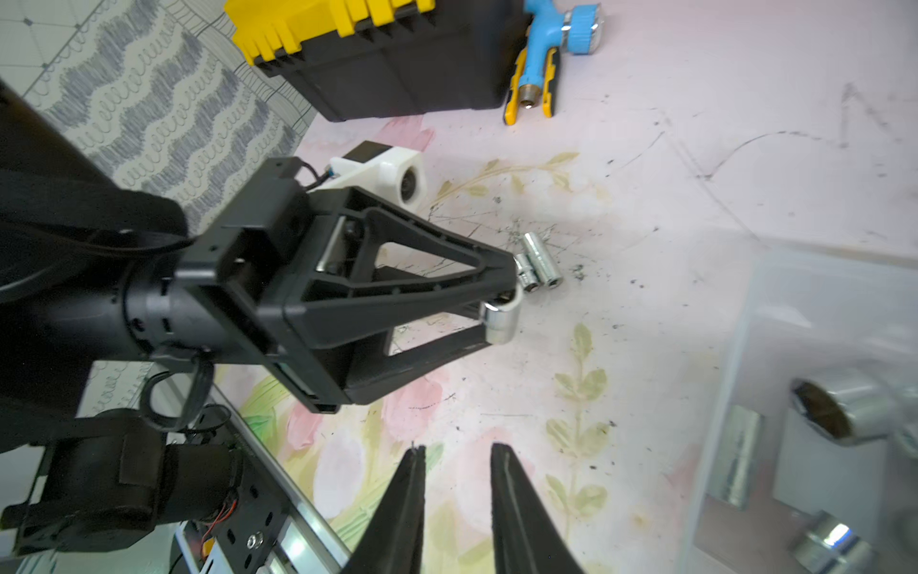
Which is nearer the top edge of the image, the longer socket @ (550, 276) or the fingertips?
the longer socket @ (550, 276)
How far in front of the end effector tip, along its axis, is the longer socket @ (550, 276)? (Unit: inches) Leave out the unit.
6.6
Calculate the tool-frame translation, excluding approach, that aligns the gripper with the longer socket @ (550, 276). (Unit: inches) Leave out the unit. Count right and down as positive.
[2.9, 0.9]
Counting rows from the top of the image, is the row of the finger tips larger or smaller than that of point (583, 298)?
larger
